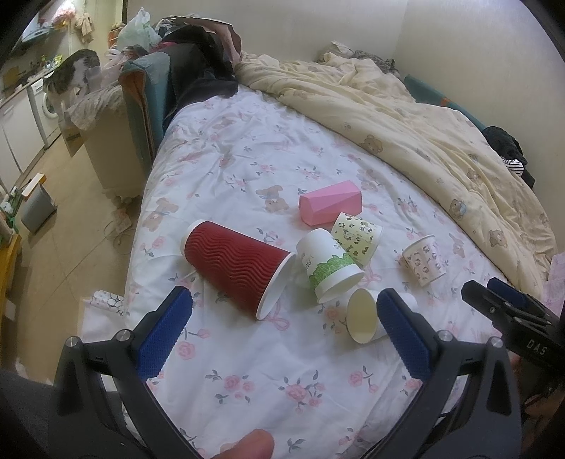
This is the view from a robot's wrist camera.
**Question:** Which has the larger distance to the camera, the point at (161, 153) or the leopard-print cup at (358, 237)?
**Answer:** The point at (161, 153)

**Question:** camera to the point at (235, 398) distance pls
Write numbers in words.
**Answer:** Eighteen centimetres

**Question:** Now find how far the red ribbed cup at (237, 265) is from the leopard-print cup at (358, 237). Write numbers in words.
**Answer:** Eighteen centimetres

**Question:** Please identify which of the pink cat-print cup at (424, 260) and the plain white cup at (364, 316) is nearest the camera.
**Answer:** The plain white cup

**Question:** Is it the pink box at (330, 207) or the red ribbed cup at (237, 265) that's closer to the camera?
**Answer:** The red ribbed cup

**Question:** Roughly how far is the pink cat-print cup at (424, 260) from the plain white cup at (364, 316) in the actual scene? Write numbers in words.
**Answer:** Sixteen centimetres

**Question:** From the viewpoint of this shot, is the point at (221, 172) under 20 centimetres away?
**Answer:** No

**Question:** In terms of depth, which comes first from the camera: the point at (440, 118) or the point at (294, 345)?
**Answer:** The point at (294, 345)

